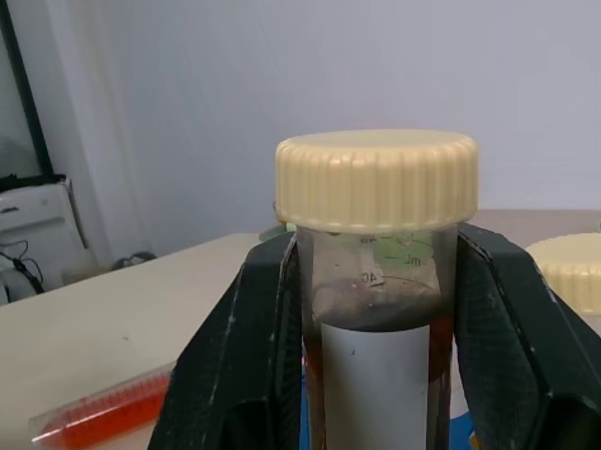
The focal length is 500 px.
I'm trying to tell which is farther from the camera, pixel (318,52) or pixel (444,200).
pixel (318,52)
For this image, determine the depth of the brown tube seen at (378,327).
I'd estimate 7.9 cm.
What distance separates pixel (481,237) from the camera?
It's 8.3 cm away.
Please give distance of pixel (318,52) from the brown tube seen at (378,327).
roughly 80.8 cm
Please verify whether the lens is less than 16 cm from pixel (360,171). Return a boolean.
True
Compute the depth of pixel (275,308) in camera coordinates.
The camera is 6.9 cm from pixel (275,308).
